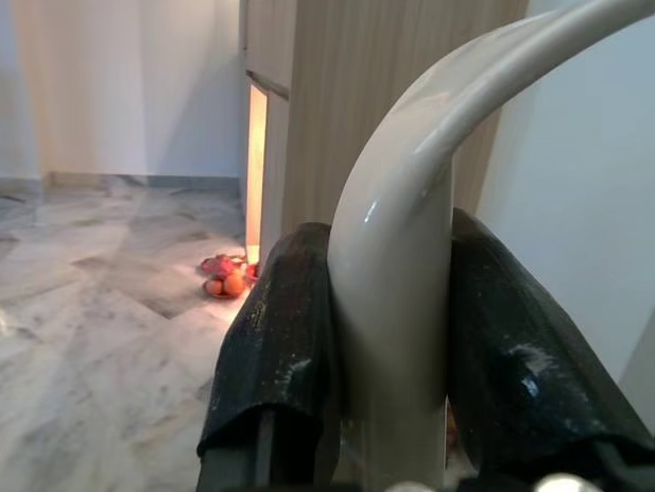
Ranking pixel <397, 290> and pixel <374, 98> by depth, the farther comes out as pixel <374, 98>.
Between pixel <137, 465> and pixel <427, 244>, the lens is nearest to pixel <427, 244>.
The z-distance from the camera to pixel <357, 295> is 65 mm.
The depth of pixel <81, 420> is 1084 mm.
